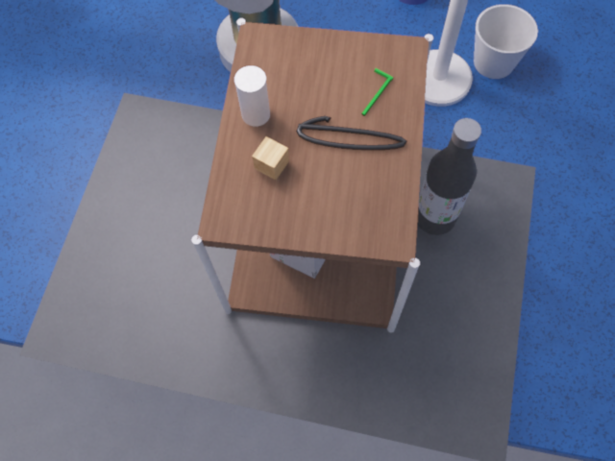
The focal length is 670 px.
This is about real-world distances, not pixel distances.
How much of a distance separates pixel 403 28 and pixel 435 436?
2.118ft

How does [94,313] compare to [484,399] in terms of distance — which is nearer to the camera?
[484,399]

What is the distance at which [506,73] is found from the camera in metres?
1.04

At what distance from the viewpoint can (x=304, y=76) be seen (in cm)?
75.8

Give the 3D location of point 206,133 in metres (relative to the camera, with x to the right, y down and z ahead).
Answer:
(-0.155, -0.148, 1.023)

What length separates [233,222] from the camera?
2.255 ft

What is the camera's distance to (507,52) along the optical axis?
3.199 feet

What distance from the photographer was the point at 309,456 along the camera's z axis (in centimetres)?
152.8

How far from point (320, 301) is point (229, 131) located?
11.06 inches

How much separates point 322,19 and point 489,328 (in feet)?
1.87

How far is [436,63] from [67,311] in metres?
0.65

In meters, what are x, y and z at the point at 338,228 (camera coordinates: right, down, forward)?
(0.032, -0.002, 0.682)

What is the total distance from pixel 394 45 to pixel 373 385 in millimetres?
426

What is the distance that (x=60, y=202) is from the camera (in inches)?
38.67

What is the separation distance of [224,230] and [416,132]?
234mm

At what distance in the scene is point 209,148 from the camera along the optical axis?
1.01 meters

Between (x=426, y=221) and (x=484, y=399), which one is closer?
(x=484, y=399)

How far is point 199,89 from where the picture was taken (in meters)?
1.06

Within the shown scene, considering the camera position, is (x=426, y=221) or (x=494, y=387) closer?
(x=494, y=387)

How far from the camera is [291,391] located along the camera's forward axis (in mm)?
865

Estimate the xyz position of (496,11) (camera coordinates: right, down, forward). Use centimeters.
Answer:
(28.7, -33.4, 101.6)
